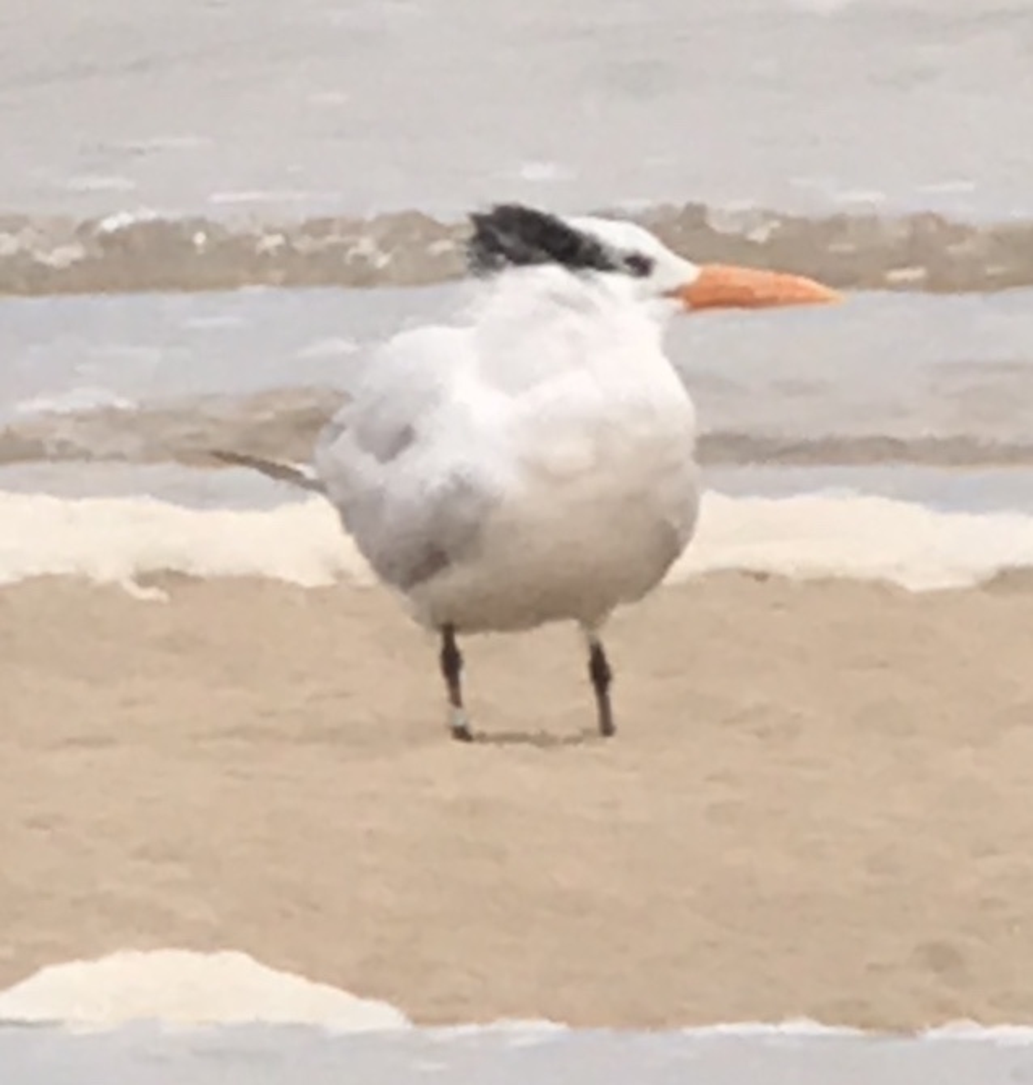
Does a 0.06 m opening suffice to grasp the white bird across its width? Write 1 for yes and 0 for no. 0
